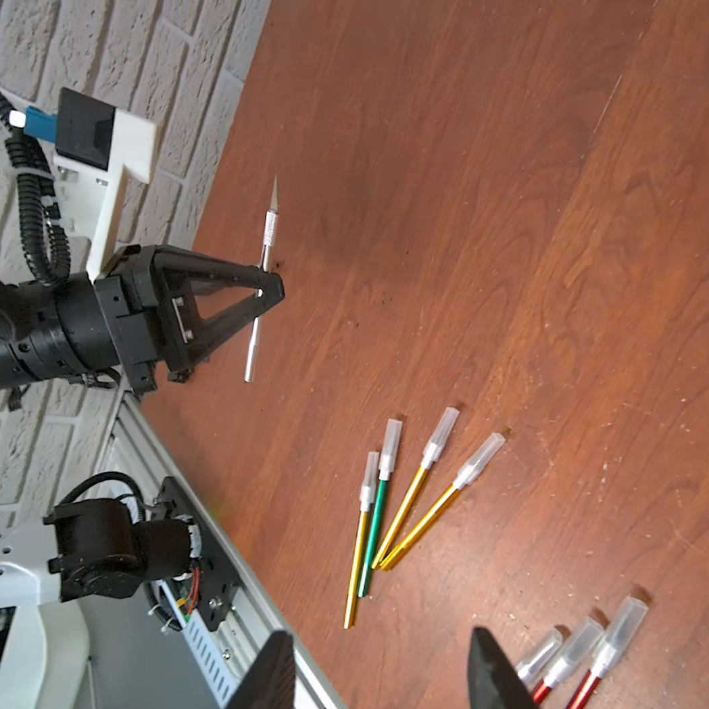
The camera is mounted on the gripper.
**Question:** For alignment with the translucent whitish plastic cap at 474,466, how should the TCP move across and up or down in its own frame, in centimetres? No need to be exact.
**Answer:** Move the gripper 6 cm right and 10 cm down.

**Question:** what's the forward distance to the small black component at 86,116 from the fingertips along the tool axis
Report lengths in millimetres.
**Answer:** It's 218 mm.

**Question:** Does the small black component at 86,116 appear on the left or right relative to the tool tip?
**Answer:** For the small black component at 86,116, it's left.

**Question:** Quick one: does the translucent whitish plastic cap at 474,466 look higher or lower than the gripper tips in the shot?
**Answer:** The translucent whitish plastic cap at 474,466 is higher in the shot.

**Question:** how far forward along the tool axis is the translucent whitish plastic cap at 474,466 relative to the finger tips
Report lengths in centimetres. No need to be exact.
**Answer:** Close to 21 cm.

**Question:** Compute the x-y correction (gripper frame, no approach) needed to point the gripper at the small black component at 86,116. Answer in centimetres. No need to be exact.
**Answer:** Aligning the claw with the small black component at 86,116 in the end effector's frame takes 16 cm left and 11 cm up.

